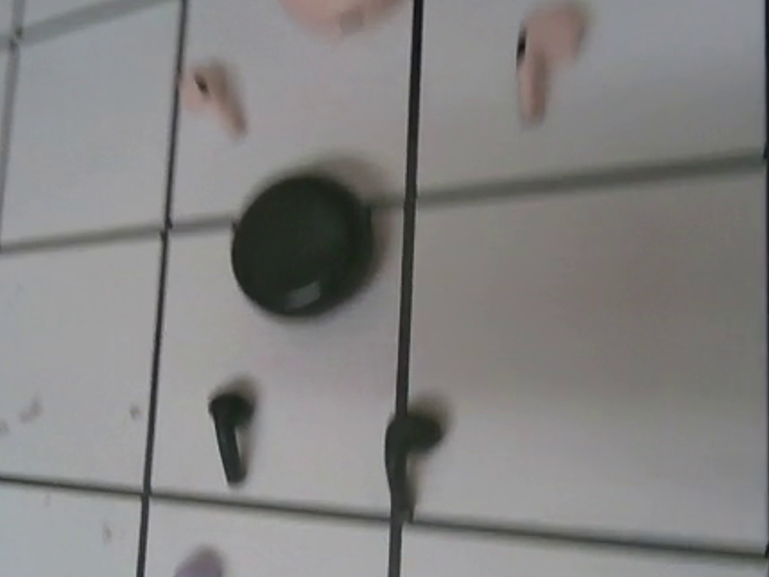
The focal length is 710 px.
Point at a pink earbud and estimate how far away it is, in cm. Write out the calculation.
Location: (552, 29)
Edge pixels: (520, 100), (570, 0)
Size in pixels = √((570 - 520)² + (100 - 0)²) = 112 px
Physical size ≈ 3.4 cm
Depth = focal length × physical size / size in pixels = 710 × 3.4 / 112 = 21.6 cm
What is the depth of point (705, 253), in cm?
18.4
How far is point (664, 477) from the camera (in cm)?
18.3
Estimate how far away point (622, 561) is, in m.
0.185
